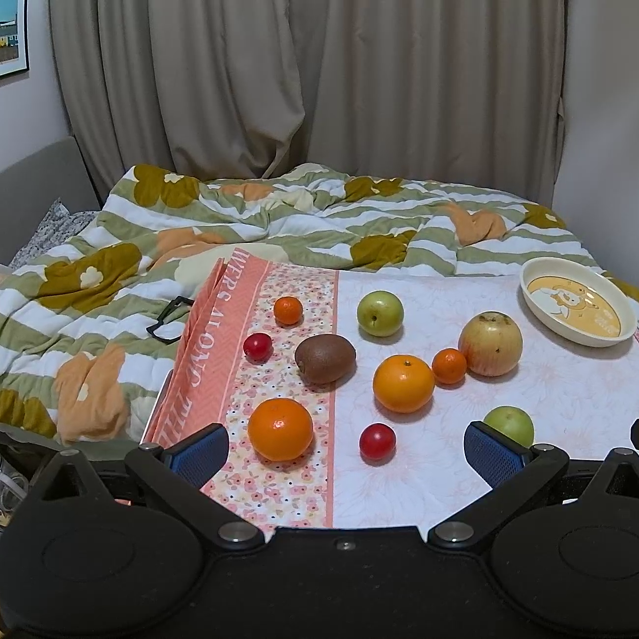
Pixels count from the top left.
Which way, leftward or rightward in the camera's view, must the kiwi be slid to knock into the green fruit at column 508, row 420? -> Rightward
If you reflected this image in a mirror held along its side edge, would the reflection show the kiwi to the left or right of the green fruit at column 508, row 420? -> Right
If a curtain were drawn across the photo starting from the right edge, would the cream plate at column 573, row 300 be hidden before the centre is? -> Yes
